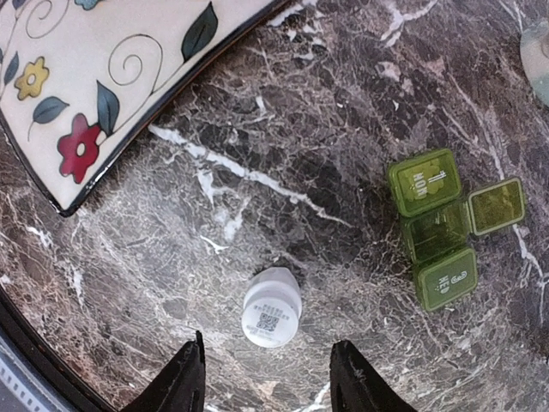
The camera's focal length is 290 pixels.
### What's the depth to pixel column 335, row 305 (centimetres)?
17.2 centimetres

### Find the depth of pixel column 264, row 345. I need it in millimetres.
123 millimetres

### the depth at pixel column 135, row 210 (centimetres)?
17.1 centimetres

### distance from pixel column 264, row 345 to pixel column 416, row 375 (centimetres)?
14.0 centimetres

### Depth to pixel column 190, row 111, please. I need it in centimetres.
16.3 centimetres

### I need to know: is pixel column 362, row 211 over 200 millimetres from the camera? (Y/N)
N

